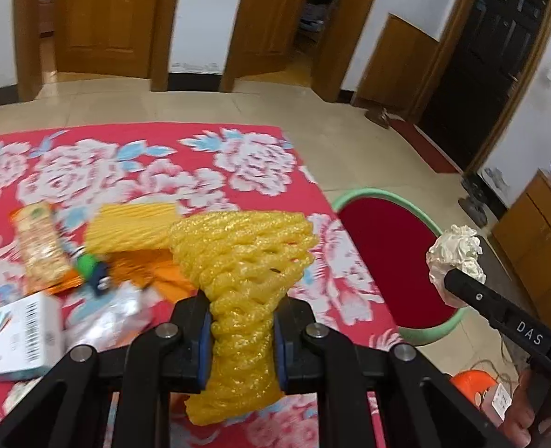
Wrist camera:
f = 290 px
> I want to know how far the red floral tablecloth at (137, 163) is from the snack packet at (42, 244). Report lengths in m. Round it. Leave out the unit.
0.16
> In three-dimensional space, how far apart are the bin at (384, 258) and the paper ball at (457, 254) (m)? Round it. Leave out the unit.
0.32
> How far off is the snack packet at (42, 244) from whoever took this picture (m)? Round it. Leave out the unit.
0.18
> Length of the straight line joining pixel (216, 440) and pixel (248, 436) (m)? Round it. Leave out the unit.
0.02
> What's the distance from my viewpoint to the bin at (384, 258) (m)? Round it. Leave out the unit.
0.51
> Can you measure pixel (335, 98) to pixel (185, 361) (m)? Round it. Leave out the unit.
2.39
